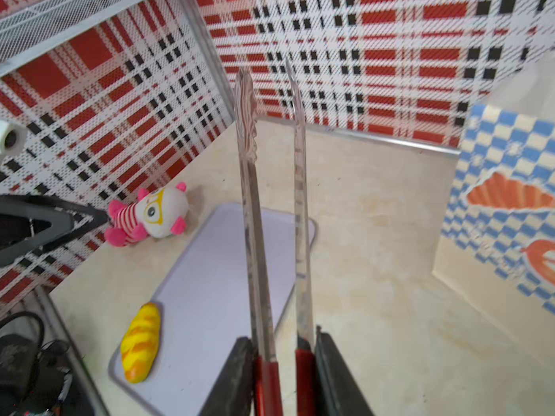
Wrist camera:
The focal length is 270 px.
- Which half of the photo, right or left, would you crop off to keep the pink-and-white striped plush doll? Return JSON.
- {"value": "right"}
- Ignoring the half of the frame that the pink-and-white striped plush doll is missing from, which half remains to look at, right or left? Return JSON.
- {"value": "left"}
